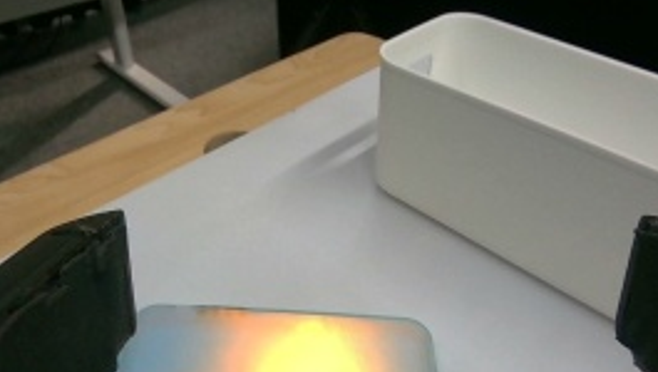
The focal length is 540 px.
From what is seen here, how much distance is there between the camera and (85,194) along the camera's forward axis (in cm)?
37.4

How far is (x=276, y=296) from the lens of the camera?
28.4cm

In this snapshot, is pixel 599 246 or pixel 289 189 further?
pixel 289 189

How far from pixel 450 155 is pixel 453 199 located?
2.9 cm

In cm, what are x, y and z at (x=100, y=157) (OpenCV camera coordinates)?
(-17.2, -2.1, 40.7)

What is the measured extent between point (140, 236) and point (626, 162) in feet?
0.84

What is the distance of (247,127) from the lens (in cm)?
45.0

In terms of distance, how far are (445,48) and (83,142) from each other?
136.7 centimetres

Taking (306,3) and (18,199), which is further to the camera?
(306,3)

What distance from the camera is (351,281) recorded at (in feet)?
0.97

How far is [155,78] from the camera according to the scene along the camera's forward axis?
1703 millimetres

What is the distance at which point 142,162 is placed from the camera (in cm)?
40.6

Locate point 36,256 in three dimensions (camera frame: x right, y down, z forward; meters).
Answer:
(-0.042, 0.010, 0.076)

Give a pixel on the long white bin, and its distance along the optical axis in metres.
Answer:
[567, 155], 0.249 metres

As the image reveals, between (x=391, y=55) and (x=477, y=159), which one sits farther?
(x=391, y=55)

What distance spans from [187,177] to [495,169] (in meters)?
0.20

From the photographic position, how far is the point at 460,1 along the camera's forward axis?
1.11 metres

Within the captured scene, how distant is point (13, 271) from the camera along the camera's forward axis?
0.07 meters
